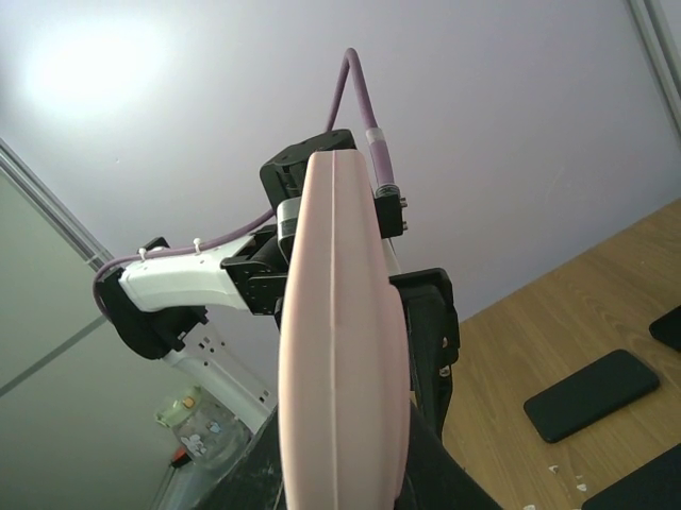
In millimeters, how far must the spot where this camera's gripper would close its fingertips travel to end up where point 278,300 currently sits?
251

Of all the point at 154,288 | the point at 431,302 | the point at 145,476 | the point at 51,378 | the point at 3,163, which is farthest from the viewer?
the point at 145,476

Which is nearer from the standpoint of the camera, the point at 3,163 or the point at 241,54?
the point at 241,54

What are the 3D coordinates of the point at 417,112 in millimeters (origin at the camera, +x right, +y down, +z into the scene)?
(130, -250, 719)

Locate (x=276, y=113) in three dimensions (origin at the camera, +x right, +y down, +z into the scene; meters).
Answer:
(-0.115, -0.250, 0.723)

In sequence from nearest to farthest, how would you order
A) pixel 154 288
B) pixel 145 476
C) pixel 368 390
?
pixel 368 390
pixel 154 288
pixel 145 476

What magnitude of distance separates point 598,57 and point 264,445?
2.739ft

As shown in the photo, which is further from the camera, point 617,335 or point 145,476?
point 145,476

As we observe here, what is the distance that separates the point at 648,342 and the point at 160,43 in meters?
0.850

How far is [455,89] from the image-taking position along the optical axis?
0.705 metres

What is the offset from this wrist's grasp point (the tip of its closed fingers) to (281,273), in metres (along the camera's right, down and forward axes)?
(-0.048, -0.019, 0.234)

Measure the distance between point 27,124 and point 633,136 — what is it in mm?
1079

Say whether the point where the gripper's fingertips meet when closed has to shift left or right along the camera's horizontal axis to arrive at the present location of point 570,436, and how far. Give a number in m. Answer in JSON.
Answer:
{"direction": "right", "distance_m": 0.266}

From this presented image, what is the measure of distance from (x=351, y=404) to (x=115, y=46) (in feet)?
2.718

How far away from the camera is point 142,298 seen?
0.461m

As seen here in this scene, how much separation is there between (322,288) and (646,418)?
531 mm

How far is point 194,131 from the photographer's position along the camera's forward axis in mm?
736

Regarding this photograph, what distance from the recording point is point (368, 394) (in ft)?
0.203

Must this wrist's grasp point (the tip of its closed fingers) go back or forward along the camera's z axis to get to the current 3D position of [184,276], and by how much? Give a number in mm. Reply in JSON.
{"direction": "forward", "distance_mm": 311}

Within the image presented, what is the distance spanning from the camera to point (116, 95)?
71.8 cm

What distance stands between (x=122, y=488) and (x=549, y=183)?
4.006ft

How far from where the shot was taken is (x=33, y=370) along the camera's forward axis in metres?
0.940

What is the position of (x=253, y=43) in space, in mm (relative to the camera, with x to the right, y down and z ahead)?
(-147, -355, 687)

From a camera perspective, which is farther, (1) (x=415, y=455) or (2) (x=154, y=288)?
(2) (x=154, y=288)

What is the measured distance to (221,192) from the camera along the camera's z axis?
77.3 centimetres

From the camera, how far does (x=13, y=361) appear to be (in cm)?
92.8

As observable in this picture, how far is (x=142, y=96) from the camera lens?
717mm
